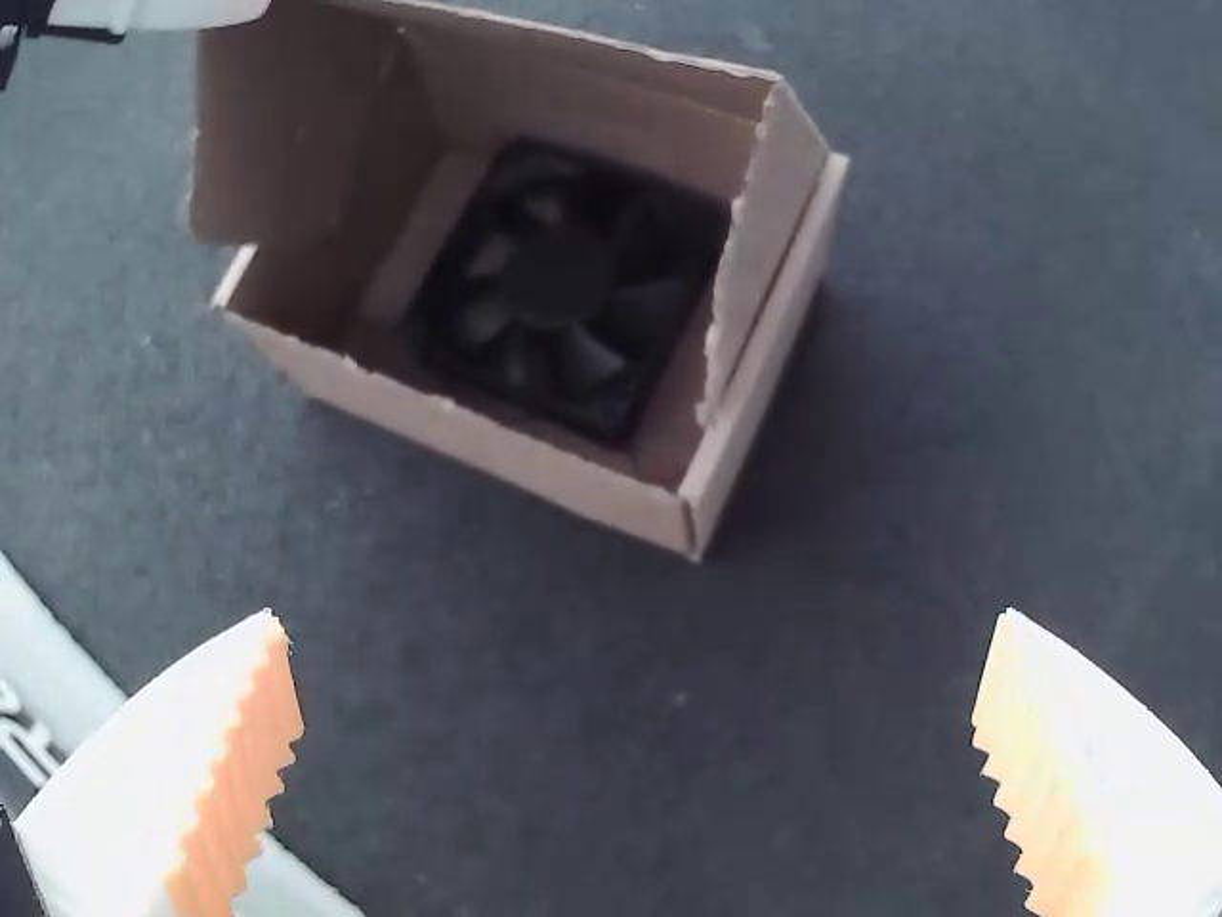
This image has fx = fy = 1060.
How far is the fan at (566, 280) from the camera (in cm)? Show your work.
True span ≈ 9.3 cm
Opposite edges: (459, 226), (676, 335)
Span in the image = √((676 - 459)² + (335 - 226)²) = 243 px
Depth = focal length × true span / span in the image = 1060 × 9.3 / 243 = 40.6 cm
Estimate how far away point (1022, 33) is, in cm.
43.2
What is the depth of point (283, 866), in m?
0.36
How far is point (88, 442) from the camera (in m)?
0.41
